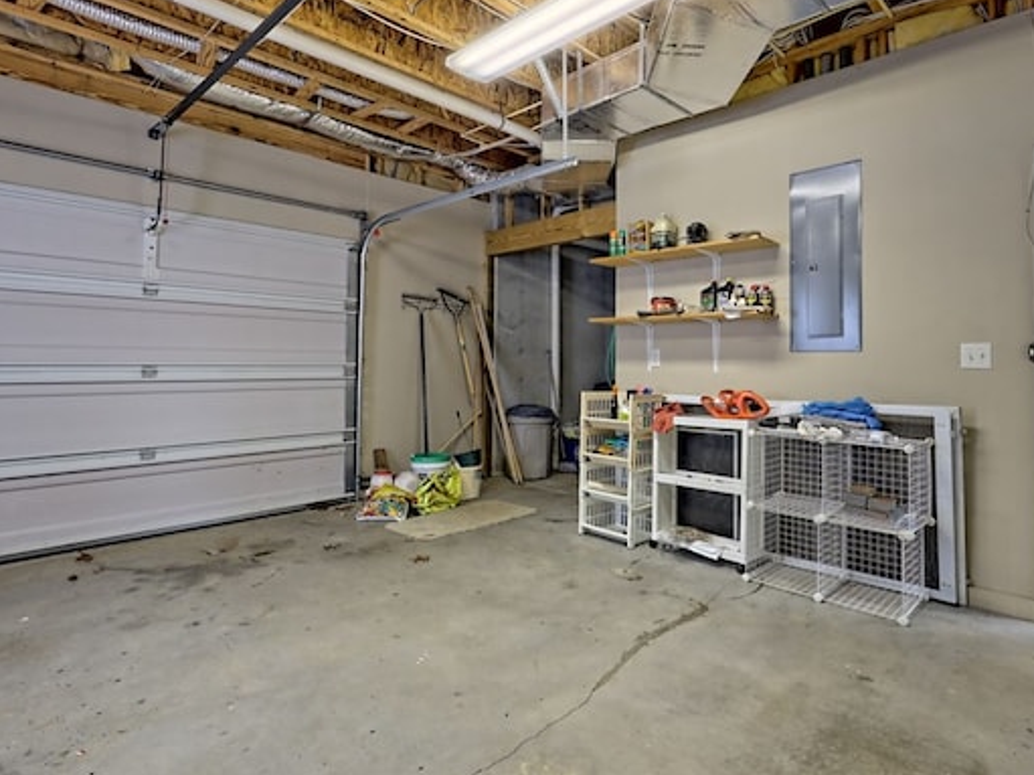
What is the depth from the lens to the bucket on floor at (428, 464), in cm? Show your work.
Opposite edges: (410, 467), (452, 458)
Real size across the view ≈ 35.7 cm
Apparent size = √((452 − 410)² + (467 − 458)²) = 43 px
Focal length ≈ 590 px
Distance = focal length × real size ÷ apparent size = 590 × 35.7 ÷ 43 = 489.8 cm
